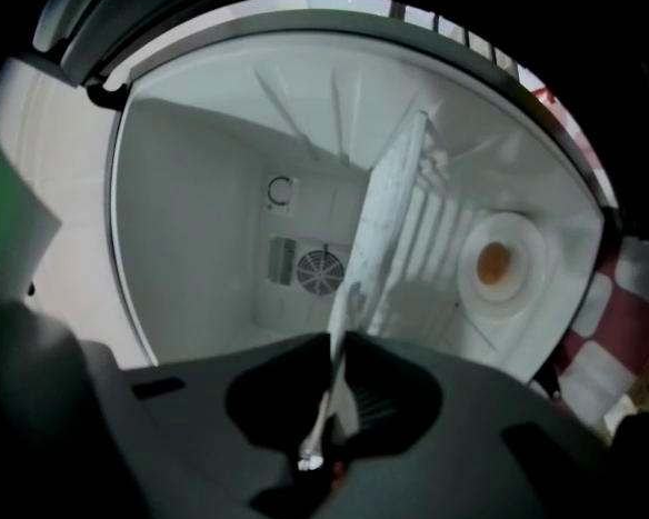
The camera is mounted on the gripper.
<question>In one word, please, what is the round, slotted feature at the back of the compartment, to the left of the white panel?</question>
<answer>Vent</answer>
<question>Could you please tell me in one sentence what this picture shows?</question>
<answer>A gripper is reaching towards the inside of a white, box-like compartment with a panel dividing it and a round white dish on the right.</answer>
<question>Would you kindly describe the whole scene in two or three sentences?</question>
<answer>The camera looks past a dark gripper into a white compartment, which has a round vent and a small dial at the back. A white panel runs through the middle, and to its right is a round white dish holding a brownish-orange item. Outside the compartment, a red and white checked pattern can be seen at the right edge, and something green is at the left edge.</answer>
<question>distance camera the ribbed shelf at 436,233</question>
<answer>9.6 inches</answer>
<question>how far away is the ribbed shelf at 436,233 from the surface at 278,180</question>
<answer>10.8 inches</answer>
